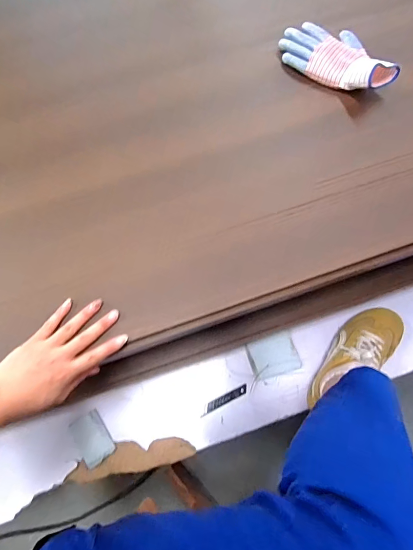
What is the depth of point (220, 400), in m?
0.640
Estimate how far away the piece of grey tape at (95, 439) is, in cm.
62.4
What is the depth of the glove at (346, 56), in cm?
56.7
